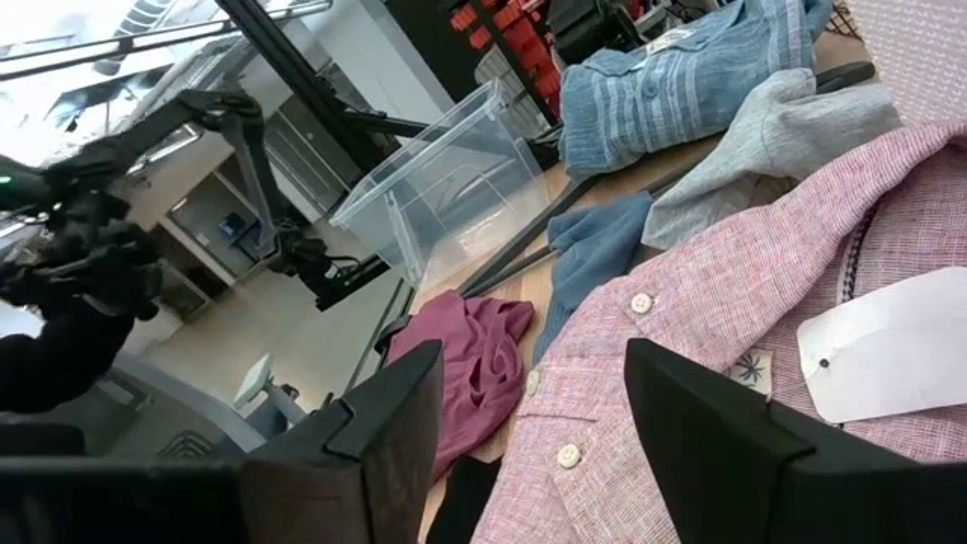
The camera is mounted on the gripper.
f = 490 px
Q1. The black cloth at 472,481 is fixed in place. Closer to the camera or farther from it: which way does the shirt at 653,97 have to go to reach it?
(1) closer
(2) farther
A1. (1) closer

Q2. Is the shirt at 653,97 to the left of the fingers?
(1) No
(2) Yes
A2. (1) No

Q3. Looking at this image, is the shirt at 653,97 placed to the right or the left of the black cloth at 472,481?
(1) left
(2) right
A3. (2) right

